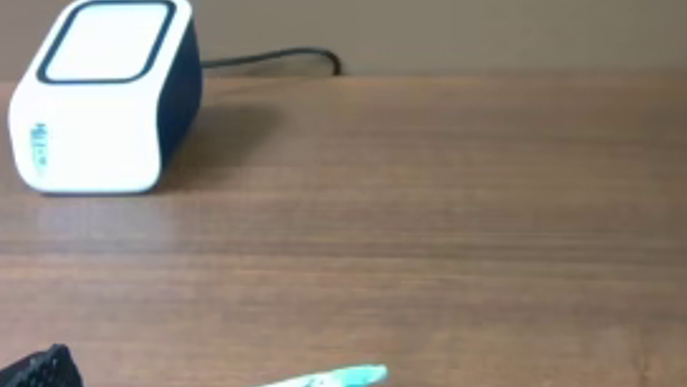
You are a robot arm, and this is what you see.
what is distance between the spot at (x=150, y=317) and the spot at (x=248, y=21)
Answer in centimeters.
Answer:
28.6 cm
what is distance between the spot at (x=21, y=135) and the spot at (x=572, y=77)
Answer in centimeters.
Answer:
37.3 cm
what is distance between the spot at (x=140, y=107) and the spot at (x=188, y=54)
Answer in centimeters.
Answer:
6.7 cm
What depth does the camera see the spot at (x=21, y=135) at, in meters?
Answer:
0.510 m
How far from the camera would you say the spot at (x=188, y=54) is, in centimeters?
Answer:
54.3 cm
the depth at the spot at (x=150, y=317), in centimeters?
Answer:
41.9 cm
